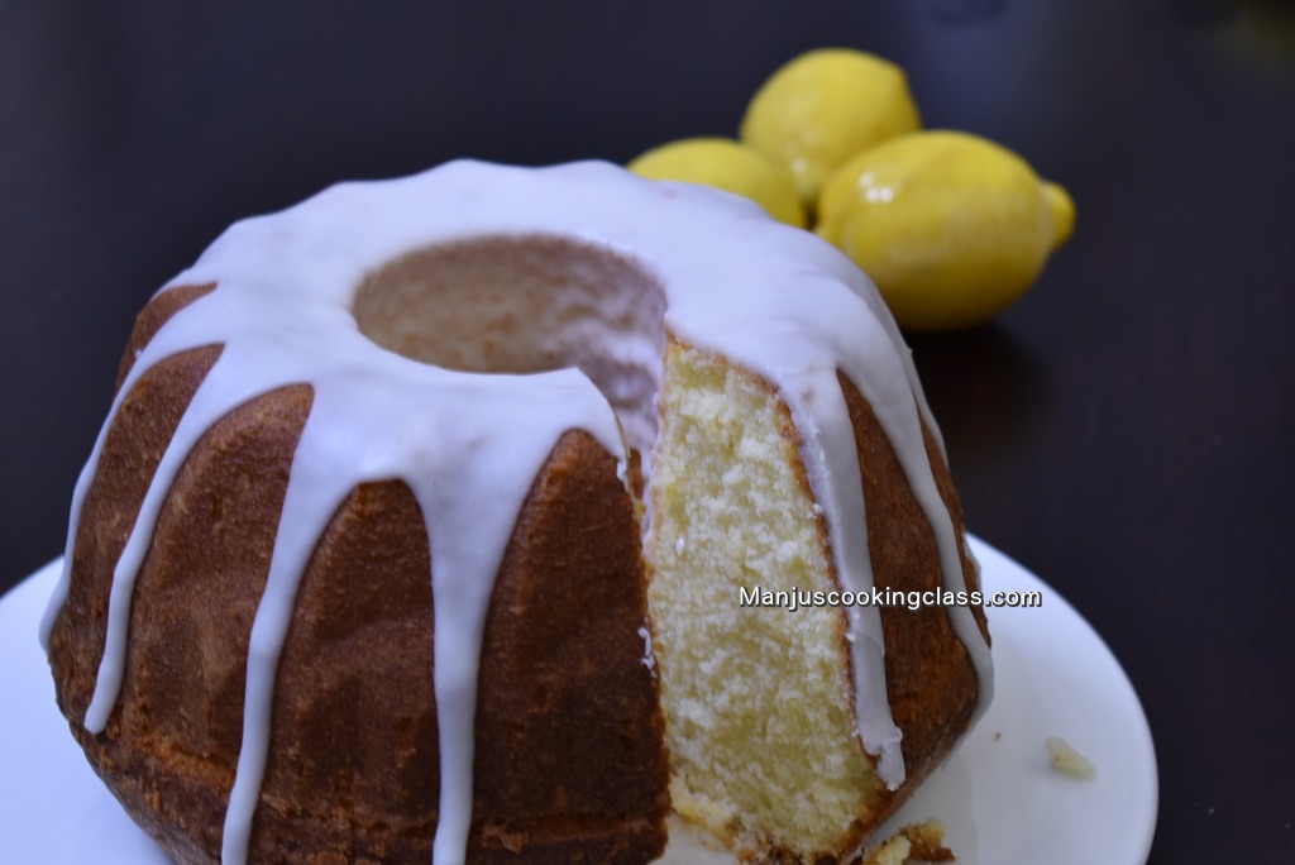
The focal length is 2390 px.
Of the lemon located at 946,225 and the point at 434,324, the lower depth value goes to the point at 434,324.
The 3D distance between the lemon located at 946,225 and the point at 285,740 comes to 0.303 m.
In this image, the depth of the point at 335,431 is roughly 0.488 m.
In this image, the depth of the point at 831,392 is roughly 0.502 m.
The z-distance from the camera to the point at 285,740 is 0.488 m.
